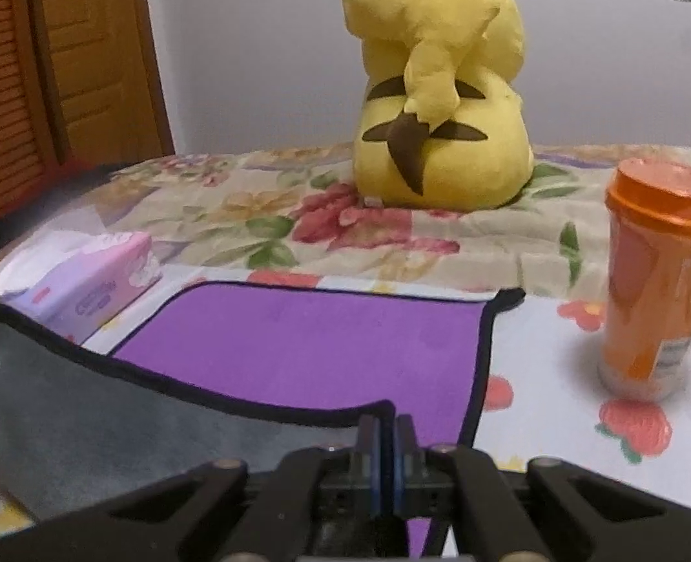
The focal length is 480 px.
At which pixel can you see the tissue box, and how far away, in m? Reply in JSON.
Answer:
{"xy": [84, 284], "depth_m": 0.384}

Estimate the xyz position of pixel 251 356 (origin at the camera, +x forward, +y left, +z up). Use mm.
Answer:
(333, 67, -53)

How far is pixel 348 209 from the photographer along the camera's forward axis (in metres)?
0.66

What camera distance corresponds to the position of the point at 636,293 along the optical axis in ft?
0.73

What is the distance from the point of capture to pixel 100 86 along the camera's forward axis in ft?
4.92

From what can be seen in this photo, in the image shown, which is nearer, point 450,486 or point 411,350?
point 450,486

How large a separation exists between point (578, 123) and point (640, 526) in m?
1.56

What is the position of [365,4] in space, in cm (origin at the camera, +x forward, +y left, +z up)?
(49.7, -1.7, 32.7)

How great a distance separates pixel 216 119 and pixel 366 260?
5.092 feet

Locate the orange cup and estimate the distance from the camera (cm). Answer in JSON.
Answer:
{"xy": [666, 291], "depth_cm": 20.6}

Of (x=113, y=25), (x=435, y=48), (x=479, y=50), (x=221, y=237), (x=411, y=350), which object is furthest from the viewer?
(x=113, y=25)

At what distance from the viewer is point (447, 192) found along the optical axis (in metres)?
0.56

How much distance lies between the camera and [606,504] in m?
0.07

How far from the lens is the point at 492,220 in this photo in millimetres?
528

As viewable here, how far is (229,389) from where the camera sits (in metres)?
0.30

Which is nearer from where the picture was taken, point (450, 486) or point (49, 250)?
point (450, 486)

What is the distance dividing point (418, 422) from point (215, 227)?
0.48 m

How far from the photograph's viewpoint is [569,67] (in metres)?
1.27

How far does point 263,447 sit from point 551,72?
1.49m
